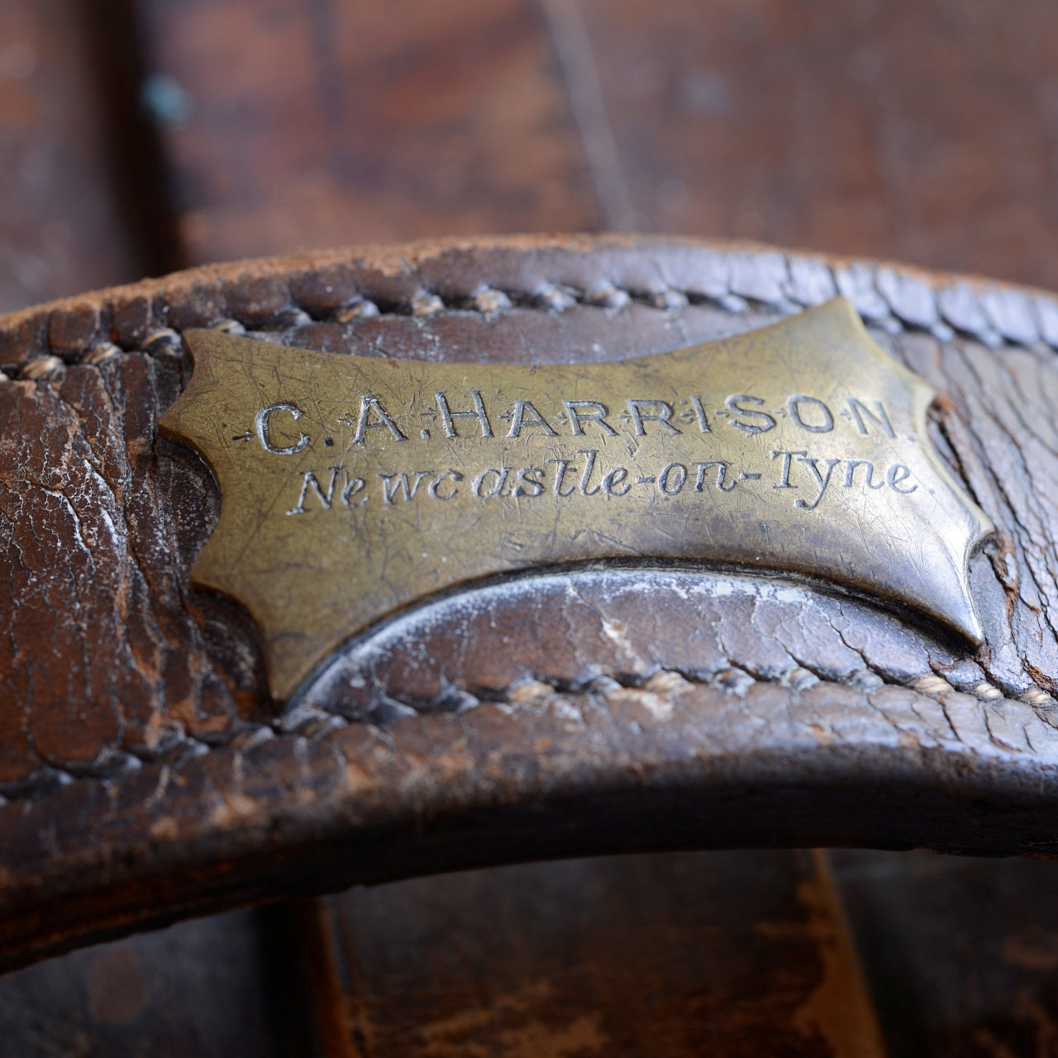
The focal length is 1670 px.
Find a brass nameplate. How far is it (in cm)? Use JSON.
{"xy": [567, 476], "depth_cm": 9.7}
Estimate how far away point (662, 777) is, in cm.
9.1
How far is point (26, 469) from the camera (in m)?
0.097
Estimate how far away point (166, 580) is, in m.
0.094
